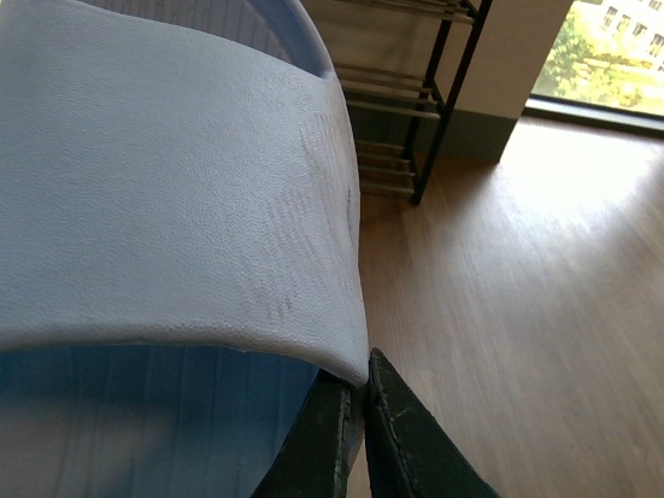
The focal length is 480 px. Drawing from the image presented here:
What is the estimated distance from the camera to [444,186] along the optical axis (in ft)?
3.391

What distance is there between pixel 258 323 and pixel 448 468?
34mm

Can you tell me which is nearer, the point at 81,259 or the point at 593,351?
the point at 81,259

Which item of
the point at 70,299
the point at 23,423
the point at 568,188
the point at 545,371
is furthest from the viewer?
the point at 568,188

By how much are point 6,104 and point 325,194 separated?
0.061 m

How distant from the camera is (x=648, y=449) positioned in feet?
2.085

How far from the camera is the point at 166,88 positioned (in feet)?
0.296

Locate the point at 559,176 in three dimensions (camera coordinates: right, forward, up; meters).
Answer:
(0.547, 1.168, 0.174)

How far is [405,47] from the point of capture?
953 mm

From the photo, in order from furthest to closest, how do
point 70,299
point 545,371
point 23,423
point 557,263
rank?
point 557,263, point 545,371, point 23,423, point 70,299

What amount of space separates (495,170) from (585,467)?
2.303ft

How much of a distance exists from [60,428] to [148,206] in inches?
2.96

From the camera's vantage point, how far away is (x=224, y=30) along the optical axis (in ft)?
0.403

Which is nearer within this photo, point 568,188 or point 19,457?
point 19,457

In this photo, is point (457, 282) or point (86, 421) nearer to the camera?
point (86, 421)

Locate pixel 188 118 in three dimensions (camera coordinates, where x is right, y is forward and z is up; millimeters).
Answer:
(-26, 87, 24)

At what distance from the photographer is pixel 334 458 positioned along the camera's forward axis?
0.066 meters

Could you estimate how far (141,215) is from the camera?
0.239ft

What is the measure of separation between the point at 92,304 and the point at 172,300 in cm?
1.1

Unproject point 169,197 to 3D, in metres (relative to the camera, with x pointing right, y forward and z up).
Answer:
(-0.026, 0.076, 0.008)

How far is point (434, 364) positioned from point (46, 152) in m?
0.652

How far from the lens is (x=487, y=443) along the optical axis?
599 millimetres

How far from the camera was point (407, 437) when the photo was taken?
0.235 feet
